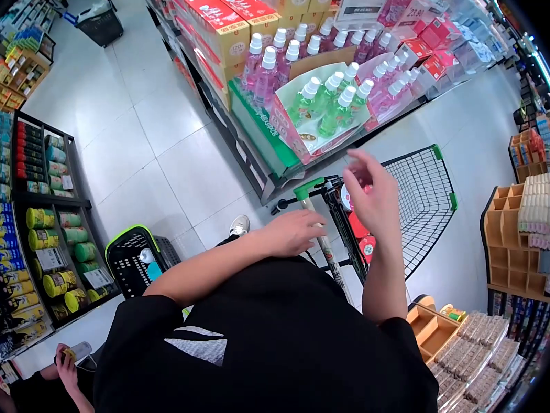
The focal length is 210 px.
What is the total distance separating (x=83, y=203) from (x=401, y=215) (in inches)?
86.83

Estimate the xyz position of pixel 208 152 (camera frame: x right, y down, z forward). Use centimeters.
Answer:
(-45.8, -37.6, 138.3)

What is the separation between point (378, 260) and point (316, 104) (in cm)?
32.8

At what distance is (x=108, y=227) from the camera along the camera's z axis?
1259 millimetres

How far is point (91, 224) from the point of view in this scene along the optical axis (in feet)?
3.76

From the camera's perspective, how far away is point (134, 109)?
51.36 inches

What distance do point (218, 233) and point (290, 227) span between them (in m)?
1.05

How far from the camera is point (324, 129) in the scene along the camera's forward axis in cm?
43.1

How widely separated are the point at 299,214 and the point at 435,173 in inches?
35.69

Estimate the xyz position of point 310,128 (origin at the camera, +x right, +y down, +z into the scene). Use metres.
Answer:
(0.081, -0.171, 0.442)

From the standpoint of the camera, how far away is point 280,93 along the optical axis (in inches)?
13.72

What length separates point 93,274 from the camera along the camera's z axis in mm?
980

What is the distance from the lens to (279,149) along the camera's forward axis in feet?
1.45

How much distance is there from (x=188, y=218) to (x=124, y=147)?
2.724ft

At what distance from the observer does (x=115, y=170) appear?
130.0cm

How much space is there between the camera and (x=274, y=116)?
0.41 meters

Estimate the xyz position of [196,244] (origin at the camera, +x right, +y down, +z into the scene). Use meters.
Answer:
(-0.528, 0.260, 1.343)

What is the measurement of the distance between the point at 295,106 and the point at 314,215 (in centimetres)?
22.4
